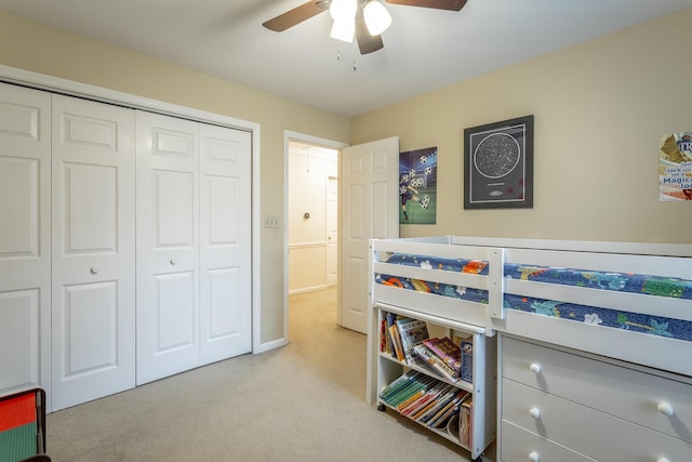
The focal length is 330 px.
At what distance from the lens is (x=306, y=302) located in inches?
193

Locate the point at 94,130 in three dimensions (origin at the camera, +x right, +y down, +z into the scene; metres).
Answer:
(-1.67, -0.67, 2.16)

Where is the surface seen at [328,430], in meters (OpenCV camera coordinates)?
(-0.10, 1.16, 1.90)

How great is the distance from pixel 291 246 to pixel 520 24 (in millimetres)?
4213

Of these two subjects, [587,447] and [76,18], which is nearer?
[587,447]

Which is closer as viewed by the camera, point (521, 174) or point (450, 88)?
point (521, 174)

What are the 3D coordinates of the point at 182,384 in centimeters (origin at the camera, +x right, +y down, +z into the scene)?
(-121, 114, 242)

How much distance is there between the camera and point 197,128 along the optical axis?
263cm

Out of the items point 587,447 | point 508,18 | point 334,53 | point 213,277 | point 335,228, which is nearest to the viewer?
point 587,447

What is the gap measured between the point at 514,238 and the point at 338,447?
6.03 ft

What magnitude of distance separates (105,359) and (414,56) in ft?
9.93

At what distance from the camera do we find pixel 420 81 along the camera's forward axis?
2.77 m

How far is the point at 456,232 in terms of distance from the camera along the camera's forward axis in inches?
111

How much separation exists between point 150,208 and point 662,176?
331 centimetres

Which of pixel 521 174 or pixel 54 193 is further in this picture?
pixel 521 174

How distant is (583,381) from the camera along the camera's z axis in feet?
4.44

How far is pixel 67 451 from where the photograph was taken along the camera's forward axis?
171cm

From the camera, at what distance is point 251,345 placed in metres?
2.99

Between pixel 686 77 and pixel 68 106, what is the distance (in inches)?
144

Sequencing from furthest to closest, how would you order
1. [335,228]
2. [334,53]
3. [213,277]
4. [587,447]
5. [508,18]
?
[335,228], [213,277], [334,53], [508,18], [587,447]

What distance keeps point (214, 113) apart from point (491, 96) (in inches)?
88.3

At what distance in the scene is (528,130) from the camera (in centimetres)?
237

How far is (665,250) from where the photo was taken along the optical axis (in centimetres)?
179
